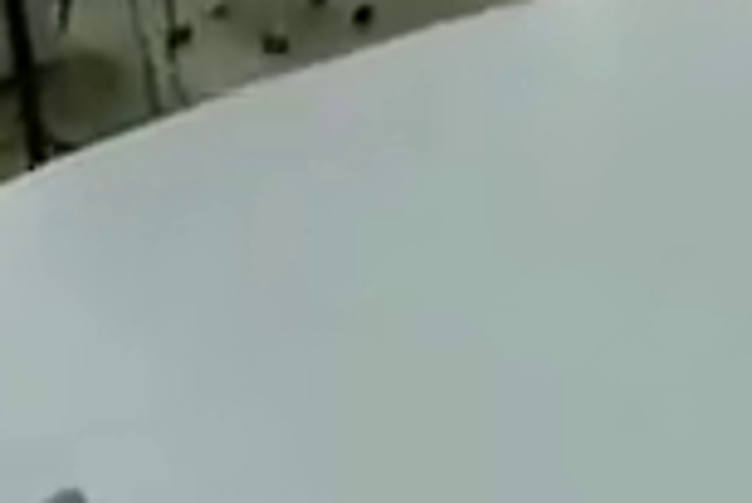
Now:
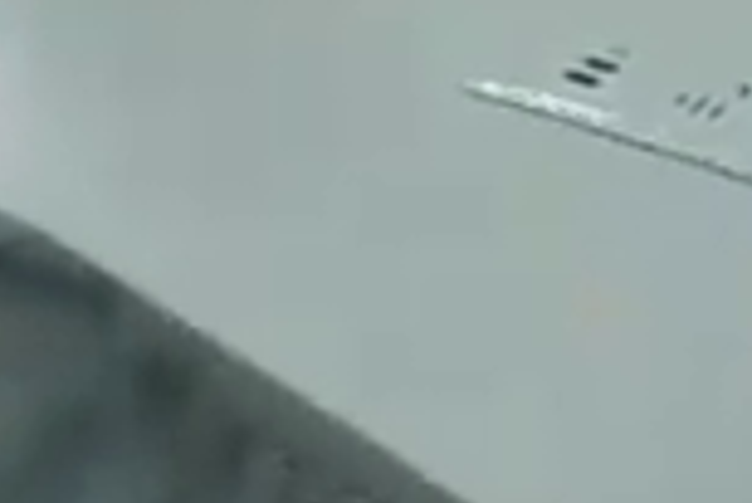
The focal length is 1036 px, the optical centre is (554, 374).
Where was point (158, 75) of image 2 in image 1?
[293, 425]
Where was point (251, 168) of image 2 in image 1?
out of view
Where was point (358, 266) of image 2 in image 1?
out of view
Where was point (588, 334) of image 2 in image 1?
out of view
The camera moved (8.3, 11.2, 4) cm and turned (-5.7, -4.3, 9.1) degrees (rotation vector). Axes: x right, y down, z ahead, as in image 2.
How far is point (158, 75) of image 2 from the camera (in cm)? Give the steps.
Match in image 1: (293, 425)
Lens distortion: too large to triangulate
Depth by eye ≈ 37.6 cm
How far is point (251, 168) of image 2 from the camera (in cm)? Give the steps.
Match in image 1: out of view, so can't triangulate
Depth by eye ≈ 30.9 cm
